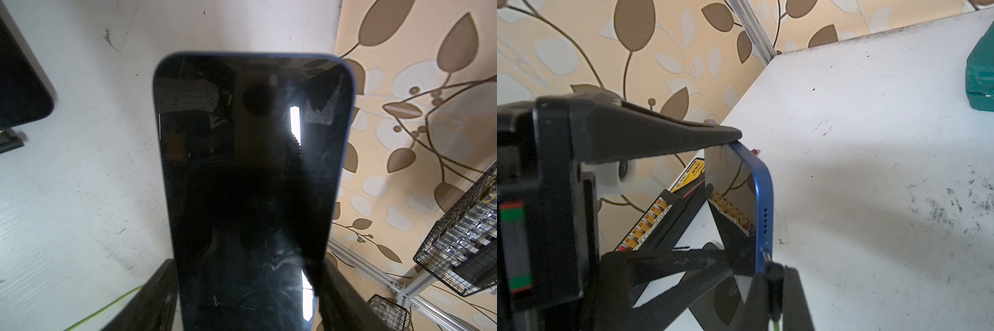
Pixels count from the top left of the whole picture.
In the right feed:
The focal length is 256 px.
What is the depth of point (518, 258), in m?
0.094
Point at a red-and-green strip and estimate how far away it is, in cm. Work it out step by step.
Pixel: (515, 245)
Opposite edges: (509, 200), (520, 293)
Size in the image = sqrt((520 - 509)^2 + (293 - 200)^2) = 94 px
True size: about 3.3 cm
Distance from the camera = focal length * true size / size in the image = 256 * 3.3 / 94 = 9.0 cm
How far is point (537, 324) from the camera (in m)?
0.105
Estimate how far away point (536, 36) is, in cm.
45.0
